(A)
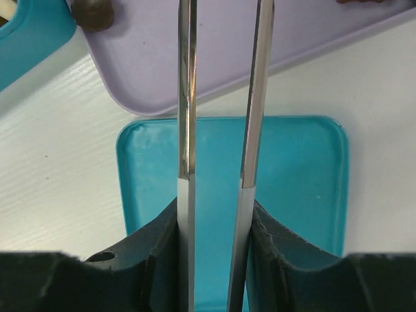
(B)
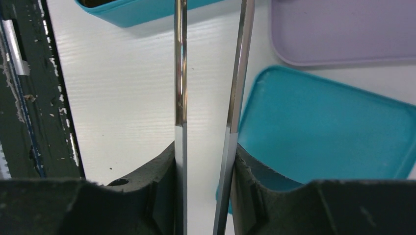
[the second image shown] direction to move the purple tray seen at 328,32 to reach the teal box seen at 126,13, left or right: left
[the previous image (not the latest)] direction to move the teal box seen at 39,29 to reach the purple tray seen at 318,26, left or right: right
